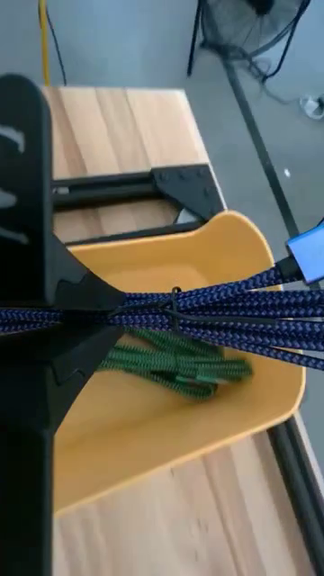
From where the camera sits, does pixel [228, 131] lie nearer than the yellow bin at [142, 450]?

no

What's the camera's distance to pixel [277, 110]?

1.72m

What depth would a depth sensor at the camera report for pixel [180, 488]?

0.23m

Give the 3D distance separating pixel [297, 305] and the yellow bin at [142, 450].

0.15m

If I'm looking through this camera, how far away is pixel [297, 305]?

0.09m

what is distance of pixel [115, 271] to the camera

0.25m

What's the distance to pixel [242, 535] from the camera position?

0.24m

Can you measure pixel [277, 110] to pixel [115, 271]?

1.95m

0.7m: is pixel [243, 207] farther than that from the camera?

yes

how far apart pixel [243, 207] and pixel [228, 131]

0.45m

